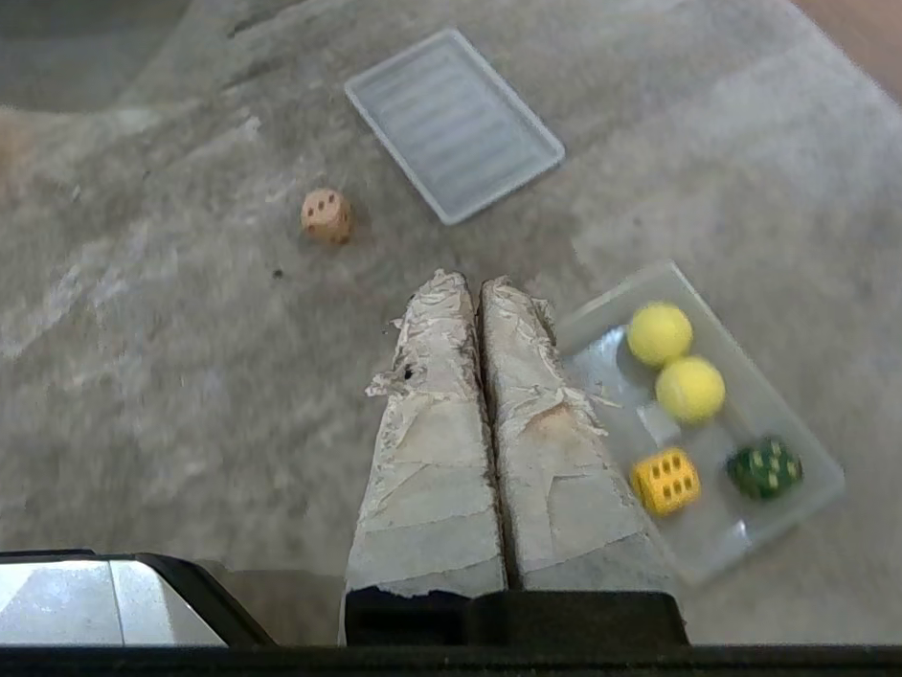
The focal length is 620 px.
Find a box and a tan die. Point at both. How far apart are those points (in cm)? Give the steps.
Box: pixel (800, 510), depth ≈ 58.9 cm
Tan die: pixel (326, 215), depth ≈ 73.3 cm
Difference in the image plane ≈ 56.9 cm
Depth difference = 73.3 - 58.9 = 14.4 cm
Distance = sqrt(difference in the image plane^2 + depth difference^2) = sqrt(56.9^2 + 14.4^2) = 58.7 cm
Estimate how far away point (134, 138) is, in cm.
86.5
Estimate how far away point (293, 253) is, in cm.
77.6
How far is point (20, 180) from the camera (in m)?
0.858
